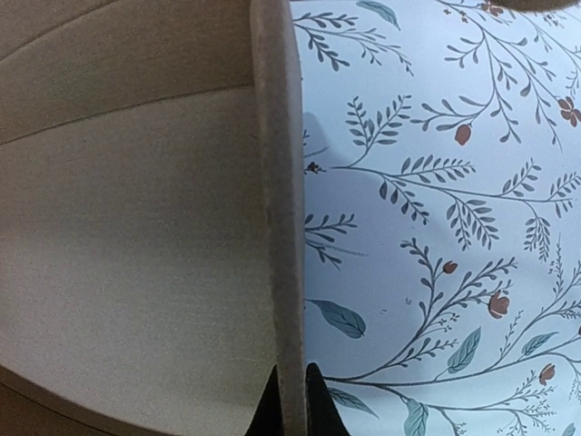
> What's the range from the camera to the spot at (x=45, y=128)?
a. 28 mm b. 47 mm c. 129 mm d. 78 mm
c. 129 mm
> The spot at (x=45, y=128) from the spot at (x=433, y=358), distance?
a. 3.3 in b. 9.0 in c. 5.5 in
b. 9.0 in
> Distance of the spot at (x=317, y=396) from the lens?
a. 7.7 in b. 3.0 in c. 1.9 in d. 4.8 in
b. 3.0 in
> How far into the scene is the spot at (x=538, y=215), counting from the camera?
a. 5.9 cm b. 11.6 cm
b. 11.6 cm
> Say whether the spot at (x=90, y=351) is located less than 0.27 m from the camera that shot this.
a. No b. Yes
b. Yes
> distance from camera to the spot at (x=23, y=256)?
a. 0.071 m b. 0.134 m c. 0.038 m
b. 0.134 m
